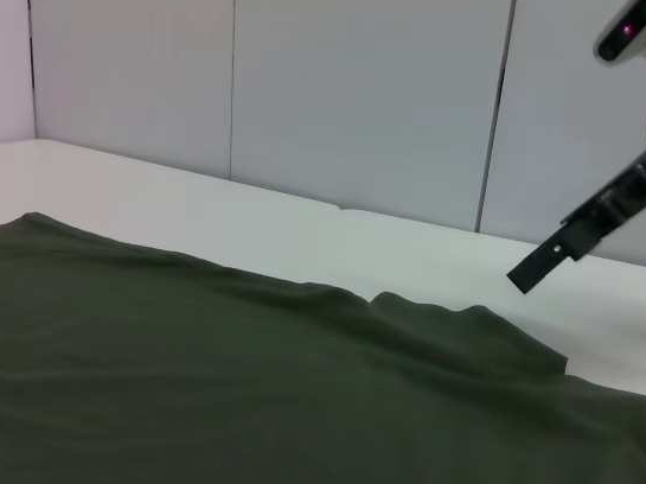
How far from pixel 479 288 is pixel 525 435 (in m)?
0.282

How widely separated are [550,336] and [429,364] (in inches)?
5.85

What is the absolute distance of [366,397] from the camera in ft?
1.642

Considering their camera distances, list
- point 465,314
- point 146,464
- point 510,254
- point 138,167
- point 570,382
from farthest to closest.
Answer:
point 138,167
point 510,254
point 465,314
point 570,382
point 146,464

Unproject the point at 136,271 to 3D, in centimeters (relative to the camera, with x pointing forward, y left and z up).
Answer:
(70.1, 18.0, -2.8)

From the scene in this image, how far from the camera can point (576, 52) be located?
2.729 feet

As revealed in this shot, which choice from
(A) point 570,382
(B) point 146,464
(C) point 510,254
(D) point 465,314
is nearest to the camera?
(B) point 146,464

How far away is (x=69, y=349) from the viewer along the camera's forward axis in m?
0.538

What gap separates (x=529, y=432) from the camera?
0.472 metres

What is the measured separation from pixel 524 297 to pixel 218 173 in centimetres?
54.2

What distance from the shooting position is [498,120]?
34.99 inches

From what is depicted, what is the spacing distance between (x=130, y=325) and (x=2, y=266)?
0.179 m

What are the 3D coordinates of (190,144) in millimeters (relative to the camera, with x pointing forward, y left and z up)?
(1104, 201, 148)

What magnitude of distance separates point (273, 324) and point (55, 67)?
2.507 ft

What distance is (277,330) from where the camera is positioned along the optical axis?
596 mm

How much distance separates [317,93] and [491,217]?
288 mm

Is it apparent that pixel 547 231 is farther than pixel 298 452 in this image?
Yes

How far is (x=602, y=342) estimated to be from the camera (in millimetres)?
629

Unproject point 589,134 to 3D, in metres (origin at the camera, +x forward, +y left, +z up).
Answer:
(0.847, -0.310, 0.125)

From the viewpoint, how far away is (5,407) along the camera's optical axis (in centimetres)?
45.8

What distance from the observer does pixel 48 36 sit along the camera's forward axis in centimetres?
115.8

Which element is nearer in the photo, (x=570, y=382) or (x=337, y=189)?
(x=570, y=382)

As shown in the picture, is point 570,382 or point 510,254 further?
point 510,254
